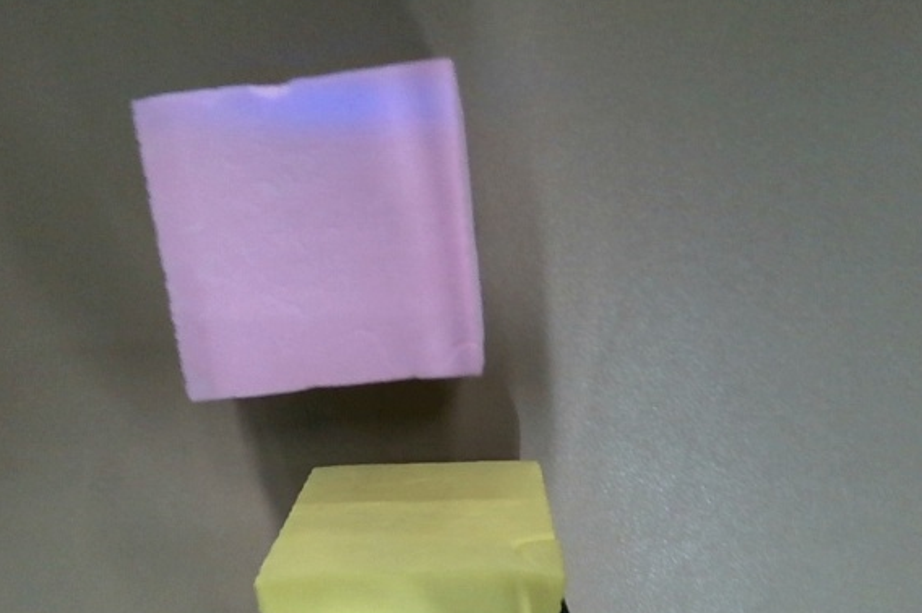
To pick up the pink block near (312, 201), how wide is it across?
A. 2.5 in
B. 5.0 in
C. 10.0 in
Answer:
A
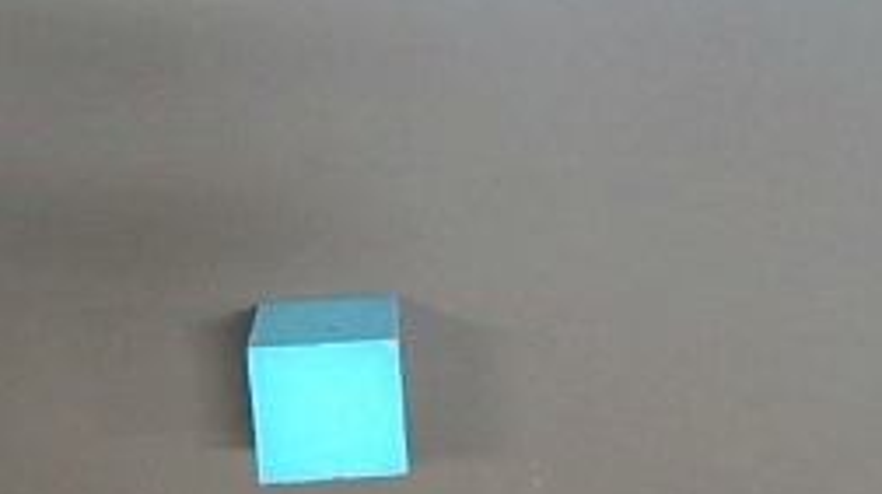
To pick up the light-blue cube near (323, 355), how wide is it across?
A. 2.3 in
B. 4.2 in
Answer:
A
